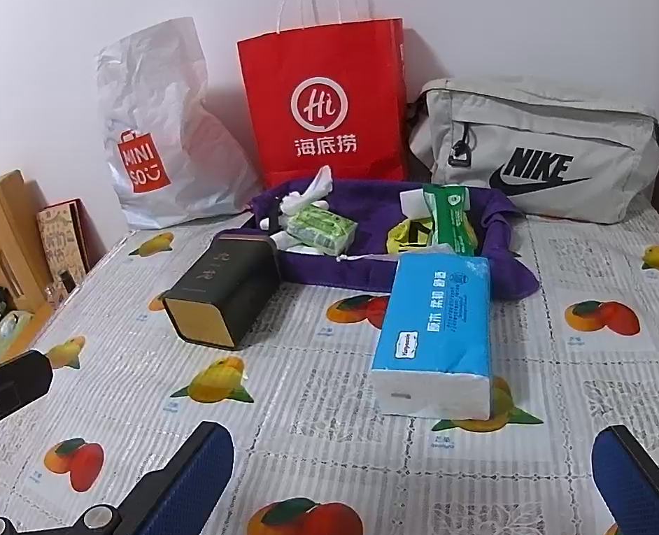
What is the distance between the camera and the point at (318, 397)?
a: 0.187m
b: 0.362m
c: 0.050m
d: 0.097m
b

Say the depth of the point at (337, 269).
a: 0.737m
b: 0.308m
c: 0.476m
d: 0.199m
c

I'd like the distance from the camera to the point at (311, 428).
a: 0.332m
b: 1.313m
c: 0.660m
a

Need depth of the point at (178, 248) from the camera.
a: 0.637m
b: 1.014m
a

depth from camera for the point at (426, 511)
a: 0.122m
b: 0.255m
b

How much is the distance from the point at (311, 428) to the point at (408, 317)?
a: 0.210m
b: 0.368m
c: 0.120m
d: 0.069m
c

